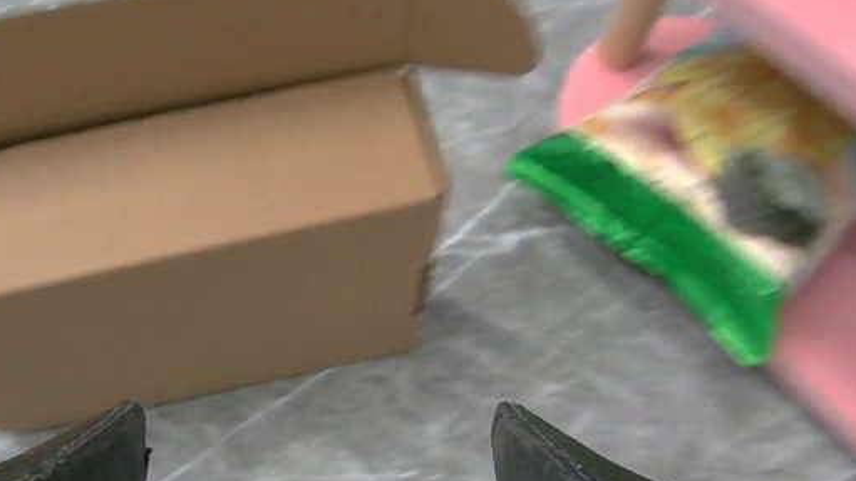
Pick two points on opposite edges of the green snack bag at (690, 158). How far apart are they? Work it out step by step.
True size ~ 13.8 cm
Opposite edges: (618, 99), (817, 262)
Size in the image = sqrt((817 - 618)**2 + (262 - 99)**2) = 257 px
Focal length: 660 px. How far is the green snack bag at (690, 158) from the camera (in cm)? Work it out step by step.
Depth = focal length * true size / size in the image = 660 * 13.8 / 257 = 35.4 cm
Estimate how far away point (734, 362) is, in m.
0.41
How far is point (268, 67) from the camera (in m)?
0.24
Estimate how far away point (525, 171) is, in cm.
41.1
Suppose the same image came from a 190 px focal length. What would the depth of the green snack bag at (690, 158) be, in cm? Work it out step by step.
Depth = focal length * true size / size in the image = 190 * 13.8 / 257 = 10.2 cm
